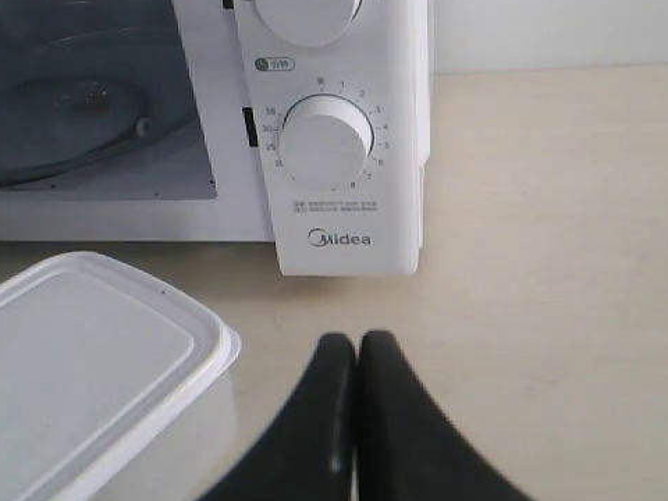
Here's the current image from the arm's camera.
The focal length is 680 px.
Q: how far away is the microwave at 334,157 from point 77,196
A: 19.5 centimeters.
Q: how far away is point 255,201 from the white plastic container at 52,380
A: 14.9 centimeters.
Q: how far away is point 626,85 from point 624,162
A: 13.6 centimeters.
